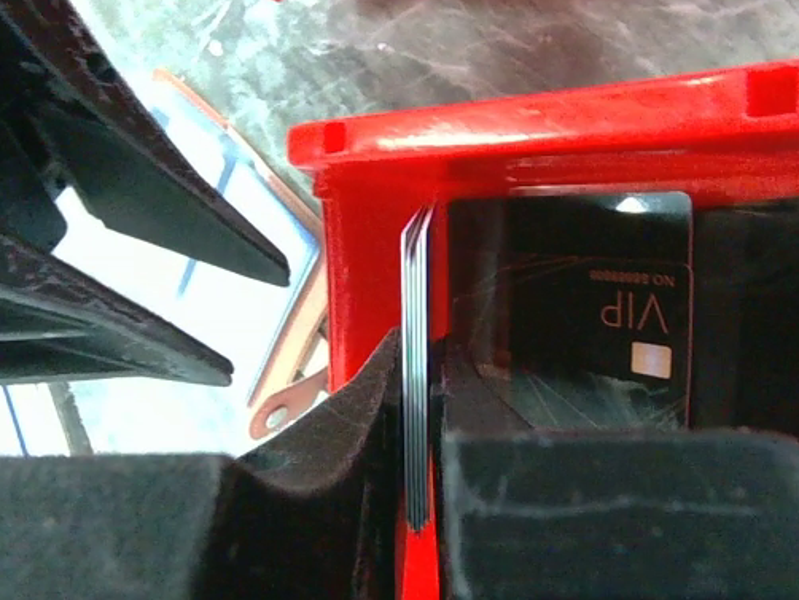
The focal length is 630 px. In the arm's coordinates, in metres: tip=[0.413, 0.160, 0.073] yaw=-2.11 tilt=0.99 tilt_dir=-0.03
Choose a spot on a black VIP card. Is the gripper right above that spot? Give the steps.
Black VIP card: at (599, 307)
Spot straight below the gripper: (539, 315)
Error right in the image ≈ 0.019 m
Error up in the image ≈ 0.003 m
Image right, in the arm's axes = (cos(yaw), sin(yaw)) = (cos(-2.11), sin(-2.11)) = (-0.513, -0.858)
Image up, in the arm's axes = (-sin(yaw), cos(yaw)) = (0.858, -0.513)
Move = error right × image right + error up × image up = 0.019 × (-0.513, -0.858) + 0.003 × (0.858, -0.513) = (-0.007, -0.018) m
Target = tip + move = (0.413, 0.160) + (-0.007, -0.018) = (0.406, 0.142) m
Length of the move = √((-0.007)² + (-0.018)²) = 0.019 m
Lined up (within 0.02 m)? 0.019 < 0.02, so yes
